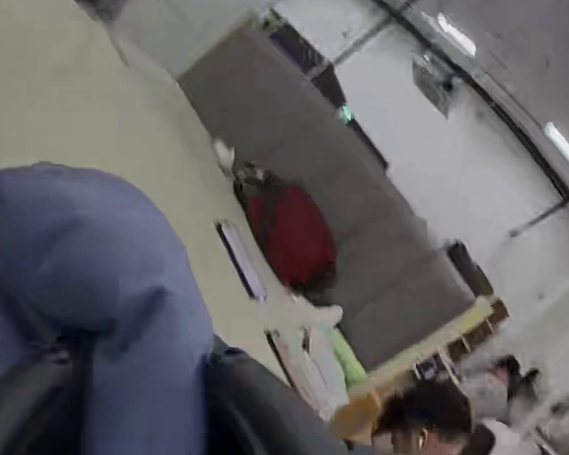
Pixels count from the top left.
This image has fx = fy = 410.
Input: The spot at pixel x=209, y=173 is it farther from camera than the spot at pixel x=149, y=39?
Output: No.
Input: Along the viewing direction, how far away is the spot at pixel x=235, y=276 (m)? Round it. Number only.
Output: 0.7
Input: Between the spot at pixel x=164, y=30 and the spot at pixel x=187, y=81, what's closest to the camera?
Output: spot at pixel x=187, y=81
